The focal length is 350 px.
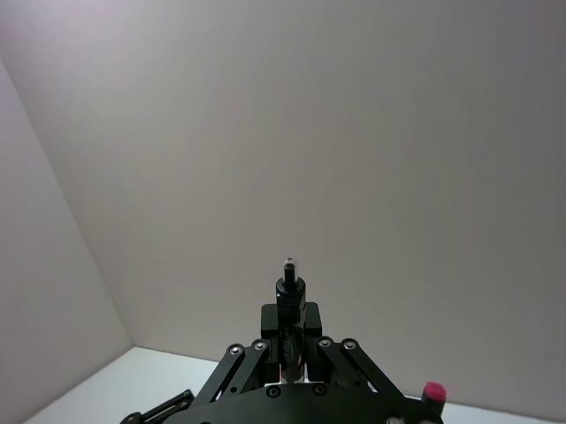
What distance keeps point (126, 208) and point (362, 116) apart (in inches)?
19.63

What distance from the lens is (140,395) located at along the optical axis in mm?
636

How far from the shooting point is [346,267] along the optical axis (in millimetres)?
411

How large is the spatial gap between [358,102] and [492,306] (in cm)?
23.1

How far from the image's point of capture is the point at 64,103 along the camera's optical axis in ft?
2.123

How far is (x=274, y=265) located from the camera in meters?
0.481

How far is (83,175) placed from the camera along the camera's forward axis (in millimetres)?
712

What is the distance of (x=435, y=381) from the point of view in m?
0.399

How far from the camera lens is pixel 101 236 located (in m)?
0.770

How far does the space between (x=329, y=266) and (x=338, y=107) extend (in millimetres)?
188

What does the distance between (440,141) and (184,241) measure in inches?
16.73

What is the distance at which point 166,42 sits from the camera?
0.441m

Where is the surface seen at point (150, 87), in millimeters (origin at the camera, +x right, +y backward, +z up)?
(-183, -488, 177)

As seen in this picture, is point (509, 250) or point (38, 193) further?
point (38, 193)

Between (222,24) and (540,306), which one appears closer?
(540,306)

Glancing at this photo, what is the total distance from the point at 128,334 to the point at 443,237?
80.1cm

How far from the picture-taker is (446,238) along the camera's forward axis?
0.330 m

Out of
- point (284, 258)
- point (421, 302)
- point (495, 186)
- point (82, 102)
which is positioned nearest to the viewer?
point (495, 186)

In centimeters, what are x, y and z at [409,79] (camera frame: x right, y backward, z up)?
(11.0, -29.7, 11.4)

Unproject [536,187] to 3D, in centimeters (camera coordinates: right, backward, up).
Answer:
(20.2, -27.2, 1.9)

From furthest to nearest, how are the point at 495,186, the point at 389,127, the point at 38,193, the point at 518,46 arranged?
the point at 38,193, the point at 389,127, the point at 495,186, the point at 518,46

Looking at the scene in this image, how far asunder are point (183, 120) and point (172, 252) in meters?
0.250

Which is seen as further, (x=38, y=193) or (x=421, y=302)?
(x=38, y=193)
